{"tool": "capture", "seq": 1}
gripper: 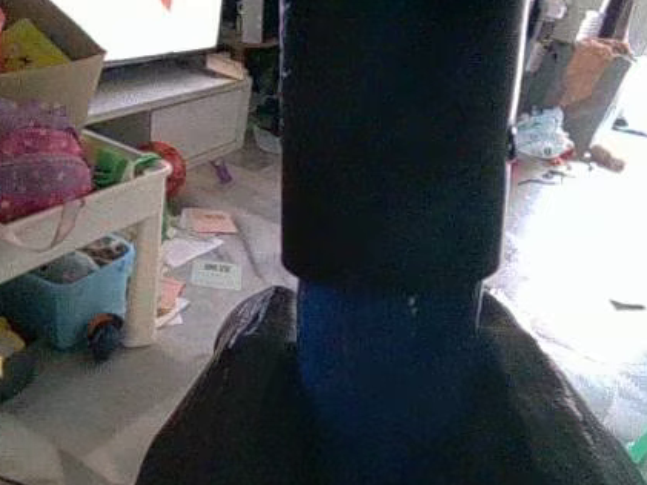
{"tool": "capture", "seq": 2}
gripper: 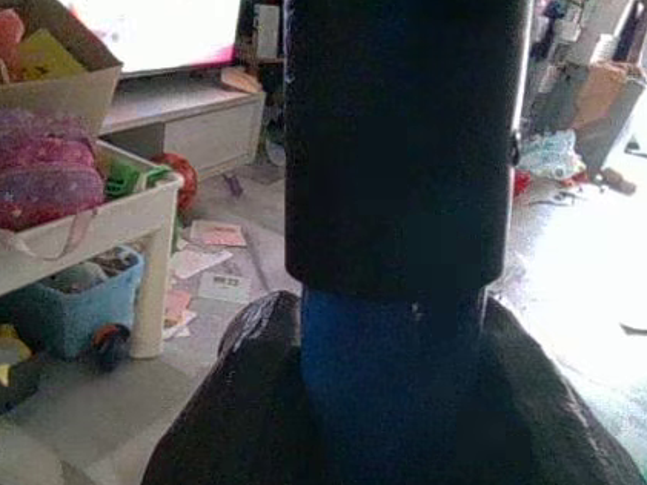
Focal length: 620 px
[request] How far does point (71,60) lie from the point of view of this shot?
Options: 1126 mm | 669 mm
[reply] 1126 mm
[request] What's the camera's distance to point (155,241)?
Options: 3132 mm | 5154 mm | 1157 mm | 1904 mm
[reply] 1157 mm
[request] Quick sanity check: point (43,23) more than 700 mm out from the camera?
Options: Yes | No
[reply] Yes
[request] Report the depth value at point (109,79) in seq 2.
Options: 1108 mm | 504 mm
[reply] 1108 mm
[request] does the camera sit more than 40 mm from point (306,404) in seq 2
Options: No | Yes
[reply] Yes
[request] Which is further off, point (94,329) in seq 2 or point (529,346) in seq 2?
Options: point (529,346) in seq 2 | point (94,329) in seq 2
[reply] point (94,329) in seq 2
